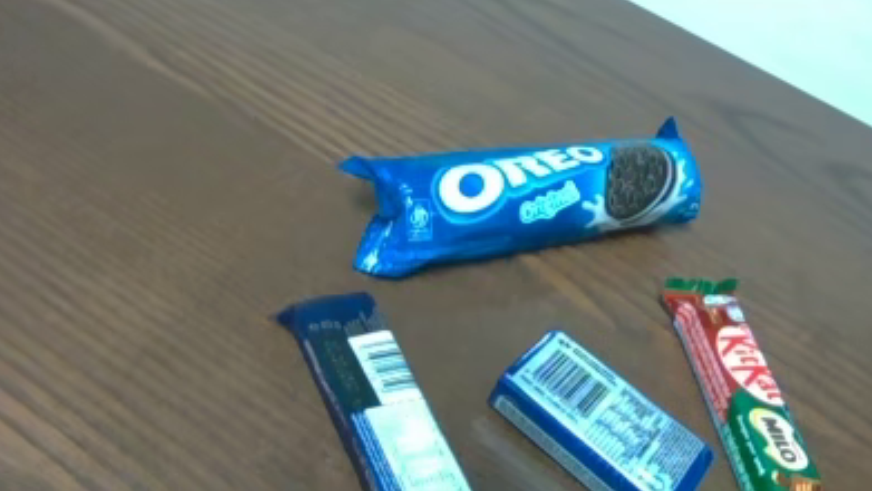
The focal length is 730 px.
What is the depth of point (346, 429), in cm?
23.4
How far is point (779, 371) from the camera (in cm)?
33.8
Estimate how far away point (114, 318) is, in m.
0.254
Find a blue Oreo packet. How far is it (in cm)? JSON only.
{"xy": [476, 204], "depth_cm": 29.7}
